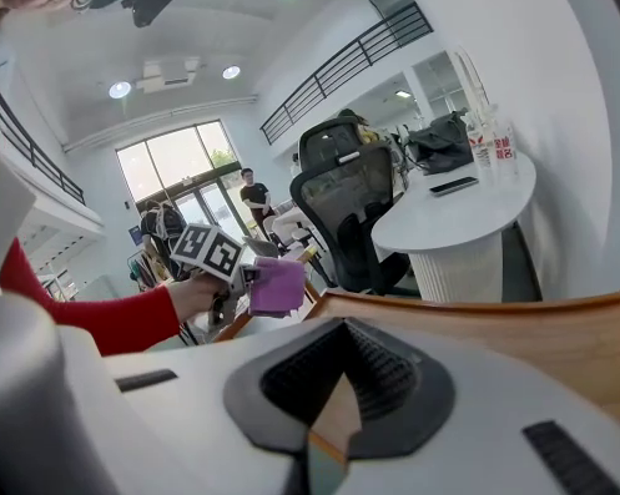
1. For pixel (359, 287) and pixel (384, 67), whose distance to the camera is larger?
pixel (384, 67)
2. distance from camera to pixel (440, 180) (metres)?
0.636
3. I need to know which of pixel (488, 299) and pixel (258, 162) is farther from the camera.
pixel (258, 162)
4. From where this photo was taken, how far away is pixel (241, 134) (metres)?
5.249
5. Depth estimate for the cloth at (275, 284), please. (in metres)
0.430
6. Length of the straight line joining the cloth at (275, 284) and pixel (488, 299) (metres)?
0.587
7. Quick one: depth of pixel (404, 236) (metres)?
0.429
